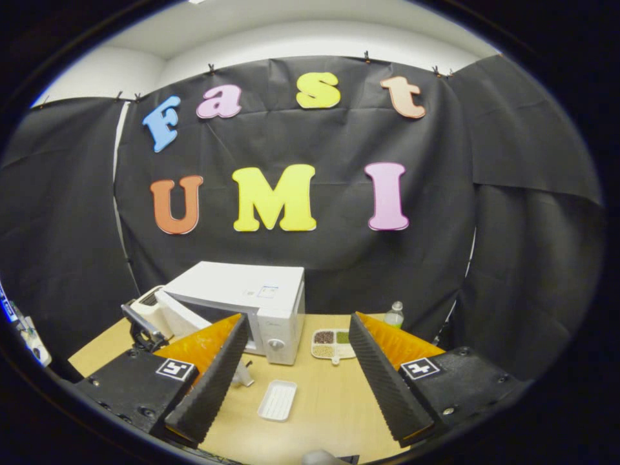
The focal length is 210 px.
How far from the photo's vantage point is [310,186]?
82.1 cm

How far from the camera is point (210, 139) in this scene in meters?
0.787

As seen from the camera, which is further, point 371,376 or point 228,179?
point 228,179

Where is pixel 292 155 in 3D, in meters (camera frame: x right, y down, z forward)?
(-0.065, -0.359, 0.802)

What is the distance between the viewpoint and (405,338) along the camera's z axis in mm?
99

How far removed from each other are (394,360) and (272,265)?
2.755ft

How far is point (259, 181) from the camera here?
833 mm

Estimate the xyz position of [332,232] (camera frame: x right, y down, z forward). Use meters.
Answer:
(0.091, 0.001, 0.835)

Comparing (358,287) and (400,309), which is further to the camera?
(358,287)

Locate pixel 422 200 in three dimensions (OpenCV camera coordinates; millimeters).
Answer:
(476, -153, 769)

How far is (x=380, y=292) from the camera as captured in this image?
861 millimetres

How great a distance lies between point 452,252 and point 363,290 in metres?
0.473

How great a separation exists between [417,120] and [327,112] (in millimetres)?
405

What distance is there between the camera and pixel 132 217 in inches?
33.49

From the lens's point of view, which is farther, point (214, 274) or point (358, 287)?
point (358, 287)

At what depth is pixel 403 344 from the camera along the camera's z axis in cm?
9.3

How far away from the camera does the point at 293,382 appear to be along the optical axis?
1.342 feet

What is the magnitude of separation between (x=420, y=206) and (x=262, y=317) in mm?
752

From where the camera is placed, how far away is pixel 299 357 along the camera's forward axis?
0.513 metres

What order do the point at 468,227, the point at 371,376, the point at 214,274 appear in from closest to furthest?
the point at 371,376 → the point at 214,274 → the point at 468,227

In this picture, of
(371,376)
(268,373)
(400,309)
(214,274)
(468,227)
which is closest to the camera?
(371,376)

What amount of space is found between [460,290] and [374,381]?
1092mm

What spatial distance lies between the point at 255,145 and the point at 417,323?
4.150 feet
